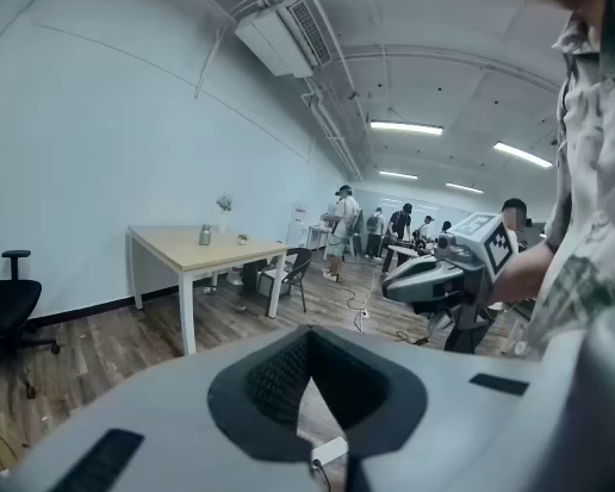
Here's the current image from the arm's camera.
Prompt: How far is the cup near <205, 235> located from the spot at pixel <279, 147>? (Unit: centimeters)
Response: 242.2 centimeters

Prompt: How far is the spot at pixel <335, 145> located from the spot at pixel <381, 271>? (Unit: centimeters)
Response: 353.5 centimeters

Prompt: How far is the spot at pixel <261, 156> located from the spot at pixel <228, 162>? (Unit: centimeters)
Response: 68.6 centimeters

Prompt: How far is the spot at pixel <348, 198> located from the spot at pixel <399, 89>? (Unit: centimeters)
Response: 263.5 centimeters

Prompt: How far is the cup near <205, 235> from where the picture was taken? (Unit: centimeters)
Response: 114.1 centimeters

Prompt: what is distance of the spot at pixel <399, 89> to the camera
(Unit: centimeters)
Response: 266.2 centimeters

